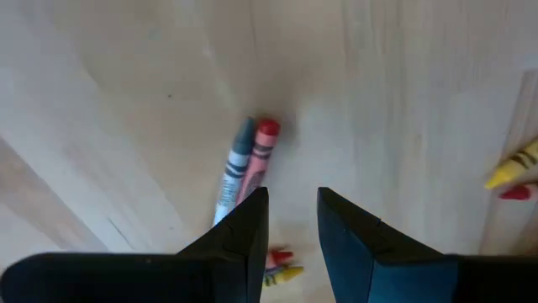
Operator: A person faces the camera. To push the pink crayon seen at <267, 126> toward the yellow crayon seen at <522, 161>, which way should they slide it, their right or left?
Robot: Left
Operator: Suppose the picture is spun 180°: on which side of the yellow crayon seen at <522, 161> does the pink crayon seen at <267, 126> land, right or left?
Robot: Right
